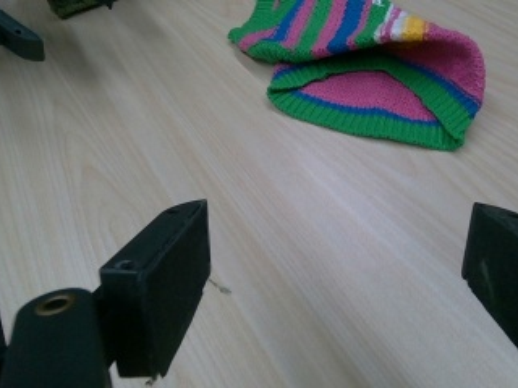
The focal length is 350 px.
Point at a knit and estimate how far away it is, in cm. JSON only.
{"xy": [379, 71], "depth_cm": 26.8}
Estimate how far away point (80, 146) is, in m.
0.252
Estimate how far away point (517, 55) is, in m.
0.275
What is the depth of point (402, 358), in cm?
16.3
